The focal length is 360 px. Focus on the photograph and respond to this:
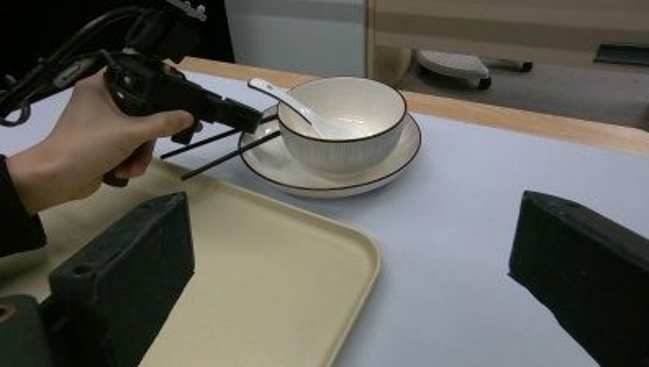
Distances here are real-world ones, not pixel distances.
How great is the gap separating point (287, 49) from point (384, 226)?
1.502 metres

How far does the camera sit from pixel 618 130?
0.423 m

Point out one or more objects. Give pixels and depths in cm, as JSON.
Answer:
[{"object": "white ceramic spoon", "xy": [294, 104], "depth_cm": 32.7}]

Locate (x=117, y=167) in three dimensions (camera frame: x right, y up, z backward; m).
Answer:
(-0.176, 0.013, -0.298)

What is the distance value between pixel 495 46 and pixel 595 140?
1.014 meters

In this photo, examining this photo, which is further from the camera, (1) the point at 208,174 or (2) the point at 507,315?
(1) the point at 208,174

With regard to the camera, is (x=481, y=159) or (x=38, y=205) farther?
(x=481, y=159)

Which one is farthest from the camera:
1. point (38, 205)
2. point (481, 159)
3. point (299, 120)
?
point (481, 159)

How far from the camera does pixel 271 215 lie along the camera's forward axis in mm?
310

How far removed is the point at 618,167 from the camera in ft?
1.110

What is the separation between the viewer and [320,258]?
10.66 inches

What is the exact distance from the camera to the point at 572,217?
0.075 meters

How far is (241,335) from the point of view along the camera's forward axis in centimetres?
22.7

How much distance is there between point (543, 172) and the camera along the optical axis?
1.112 ft

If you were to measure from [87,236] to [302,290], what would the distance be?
200mm

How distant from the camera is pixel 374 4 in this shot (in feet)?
4.534

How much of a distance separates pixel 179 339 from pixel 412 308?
153mm

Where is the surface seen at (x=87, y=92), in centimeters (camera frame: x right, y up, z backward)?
(-18.5, 7.1, -27.4)
